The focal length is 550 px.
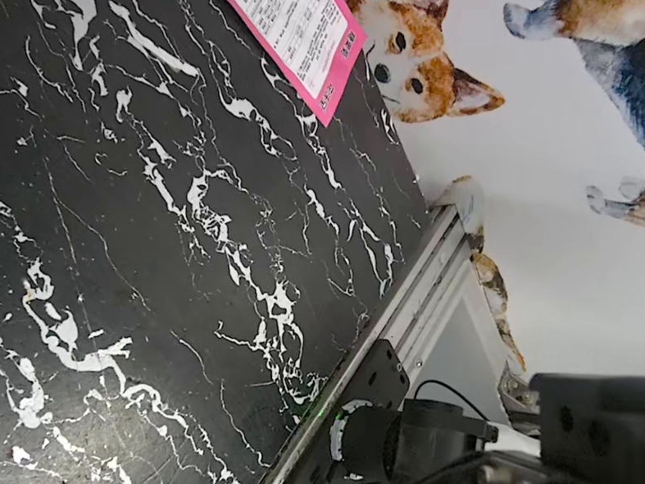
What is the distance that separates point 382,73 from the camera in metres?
0.642

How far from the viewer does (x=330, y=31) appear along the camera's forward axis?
53.7 cm

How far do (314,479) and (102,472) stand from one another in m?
0.194

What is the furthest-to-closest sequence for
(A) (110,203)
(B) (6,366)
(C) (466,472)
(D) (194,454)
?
(D) (194,454) > (A) (110,203) > (B) (6,366) > (C) (466,472)

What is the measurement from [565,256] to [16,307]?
559 millimetres

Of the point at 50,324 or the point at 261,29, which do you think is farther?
the point at 261,29

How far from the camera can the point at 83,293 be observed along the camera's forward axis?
0.352 m

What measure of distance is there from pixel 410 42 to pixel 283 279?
28.8 centimetres

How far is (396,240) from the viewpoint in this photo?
1.957 feet

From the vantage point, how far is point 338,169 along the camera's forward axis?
538 mm

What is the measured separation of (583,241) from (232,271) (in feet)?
1.321

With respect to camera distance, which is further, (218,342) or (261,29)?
(261,29)

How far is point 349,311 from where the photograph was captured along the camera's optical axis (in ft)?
1.757

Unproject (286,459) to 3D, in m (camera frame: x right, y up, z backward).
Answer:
(-0.032, -0.178, -0.459)

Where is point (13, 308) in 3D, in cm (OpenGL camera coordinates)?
(-18.4, -3.8, -32.1)

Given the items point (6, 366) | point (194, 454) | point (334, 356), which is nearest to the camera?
point (6, 366)

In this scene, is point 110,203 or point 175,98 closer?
point 110,203

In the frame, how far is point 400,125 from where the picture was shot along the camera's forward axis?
0.668 m

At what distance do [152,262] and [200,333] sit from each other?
6.3 centimetres

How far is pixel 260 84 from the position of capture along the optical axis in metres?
0.473

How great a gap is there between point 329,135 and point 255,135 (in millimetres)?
91

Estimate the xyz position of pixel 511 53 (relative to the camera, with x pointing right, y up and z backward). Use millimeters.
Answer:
(180, 165, -553)

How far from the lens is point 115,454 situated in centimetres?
35.7
